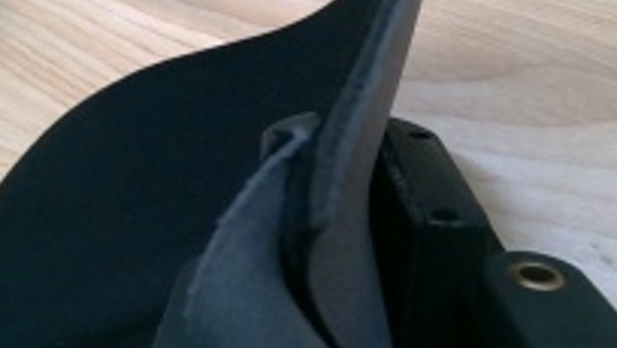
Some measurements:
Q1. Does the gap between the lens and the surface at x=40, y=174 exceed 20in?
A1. no

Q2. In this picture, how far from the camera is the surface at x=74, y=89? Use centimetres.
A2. around 26.8cm

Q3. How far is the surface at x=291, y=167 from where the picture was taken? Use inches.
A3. around 3.2in

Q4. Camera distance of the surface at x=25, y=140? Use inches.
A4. around 10.2in

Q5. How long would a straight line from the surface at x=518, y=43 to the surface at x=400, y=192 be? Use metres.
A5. around 0.144m

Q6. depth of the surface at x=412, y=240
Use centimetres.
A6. around 7.9cm

